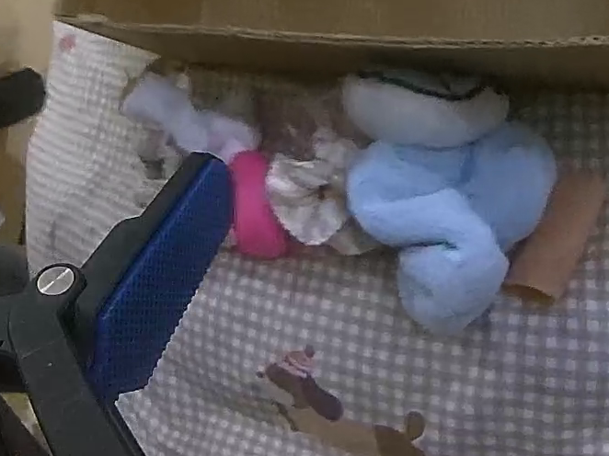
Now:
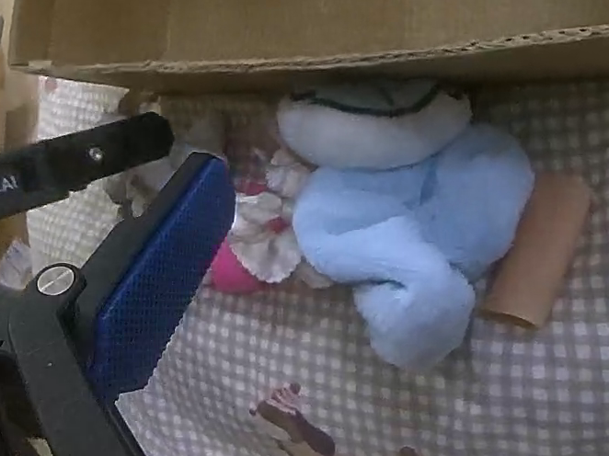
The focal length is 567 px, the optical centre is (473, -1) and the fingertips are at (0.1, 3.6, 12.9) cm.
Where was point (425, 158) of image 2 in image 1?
[465, 144]
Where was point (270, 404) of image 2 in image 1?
[281, 366]
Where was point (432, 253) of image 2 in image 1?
[481, 222]
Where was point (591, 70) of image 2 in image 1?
out of view
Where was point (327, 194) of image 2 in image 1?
[383, 164]
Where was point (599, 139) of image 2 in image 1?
out of view
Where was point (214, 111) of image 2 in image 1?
[249, 87]
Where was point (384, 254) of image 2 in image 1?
[441, 217]
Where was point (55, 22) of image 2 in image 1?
out of view
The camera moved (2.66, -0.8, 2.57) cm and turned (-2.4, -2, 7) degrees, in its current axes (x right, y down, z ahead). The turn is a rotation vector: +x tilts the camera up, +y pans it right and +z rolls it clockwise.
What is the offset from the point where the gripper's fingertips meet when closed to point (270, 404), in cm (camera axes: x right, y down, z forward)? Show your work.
Same point in image 1: (281, 366)
Lens distortion: too large to triangulate
Depth ≈ 17.3 cm
Right of the camera ≈ -8.1 cm
Down from the camera ≈ 16.2 cm
Offset = (right, down, depth) − fingertips = (-8.1, 16.2, 17.3) − (0.1, 3.6, 12.9) = (-8.2, 12.6, 4.4) cm
Between the fingers? no
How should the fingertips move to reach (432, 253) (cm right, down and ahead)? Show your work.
Same point in image 1: (481, 222)
Lens distortion: noticeable, but triangulation still works here
Without the rotation = (481, 222) rotated by (2.4, 2, -7) degrees = (526, 192)
Parallax in x = 526 − 432 = 94 px
Pixels from centre = 526 − 473 = 53 px
Depth = (focal length × move right − pixels from centre × move ahead) / parallax = (567 × 2.66 − 53 × 2.57) / 94 = (1508.22 − 136.21) / 94 = 1372.01 / 94 = 14.6 cm
Right of the camera ≈ -1.1 cm
Down from the camera ≈ 7.0 cm
Offset = (right, down, depth) − fingertips = (-1.1, 7.0, 14.6) − (0.1, 3.6, 12.9) = (-1.2, 3.4, 1.7) cm
Between the fingers? no
